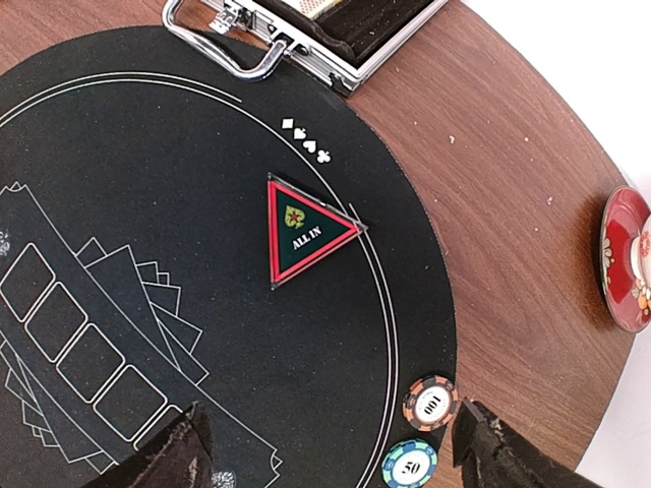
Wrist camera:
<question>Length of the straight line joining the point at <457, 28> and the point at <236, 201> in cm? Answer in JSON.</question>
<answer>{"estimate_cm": 25.8}</answer>
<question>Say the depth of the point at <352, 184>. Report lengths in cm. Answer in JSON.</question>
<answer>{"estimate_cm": 22.2}</answer>
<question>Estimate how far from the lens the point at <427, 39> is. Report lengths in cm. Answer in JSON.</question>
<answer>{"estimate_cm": 25.7}</answer>
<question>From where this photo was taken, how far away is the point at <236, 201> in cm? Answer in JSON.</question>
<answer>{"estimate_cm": 20.4}</answer>
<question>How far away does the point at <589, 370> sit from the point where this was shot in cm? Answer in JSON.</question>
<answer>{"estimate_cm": 25.9}</answer>
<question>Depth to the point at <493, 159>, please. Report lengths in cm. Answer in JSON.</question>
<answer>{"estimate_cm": 25.5}</answer>
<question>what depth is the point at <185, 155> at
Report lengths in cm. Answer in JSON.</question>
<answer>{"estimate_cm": 20.0}</answer>
